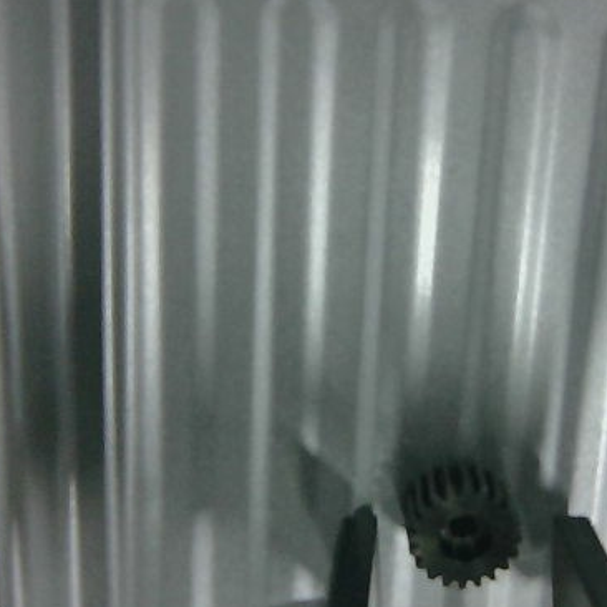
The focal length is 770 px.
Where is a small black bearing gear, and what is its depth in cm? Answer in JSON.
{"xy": [461, 524], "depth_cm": 14.9}
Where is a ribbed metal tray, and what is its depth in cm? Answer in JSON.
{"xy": [369, 178], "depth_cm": 14.2}
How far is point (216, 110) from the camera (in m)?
0.138
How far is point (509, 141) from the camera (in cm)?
14.2
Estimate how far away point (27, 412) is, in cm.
14.5
